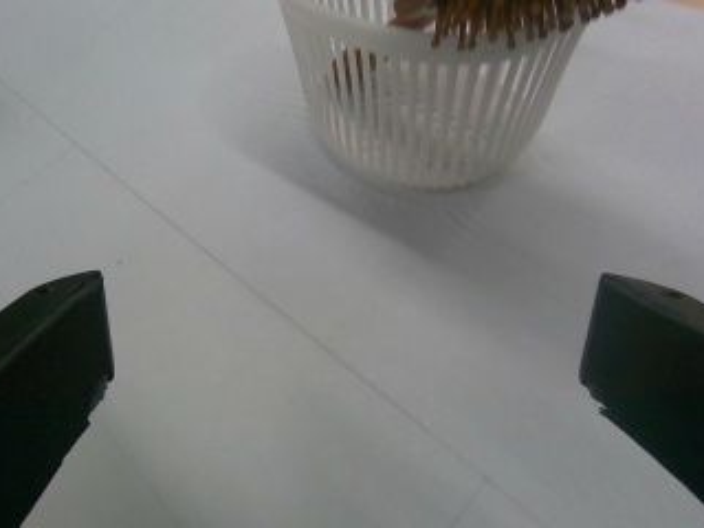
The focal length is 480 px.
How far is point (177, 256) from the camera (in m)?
0.26
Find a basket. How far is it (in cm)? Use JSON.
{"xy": [436, 100], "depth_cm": 19.8}
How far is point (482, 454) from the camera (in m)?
0.18
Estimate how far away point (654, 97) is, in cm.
25.8
